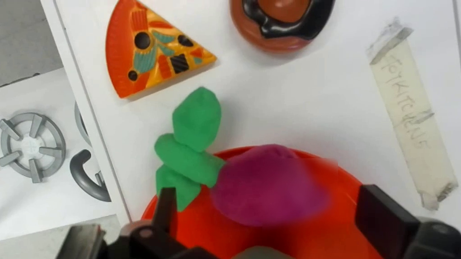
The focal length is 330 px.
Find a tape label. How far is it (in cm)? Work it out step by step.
Pixel: (414, 122)
Opposite edges: (385, 27), (438, 207)
Size in the image = √((438 − 385)² + (207 − 27)²) = 188 px
True size ≈ 12.4 cm
Distance from the camera = focal length × true size ÷ size in the image = 330 × 12.4 ÷ 188 = 21.8 cm
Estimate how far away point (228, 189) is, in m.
0.199
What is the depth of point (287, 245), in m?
0.237
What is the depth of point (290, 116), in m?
0.227
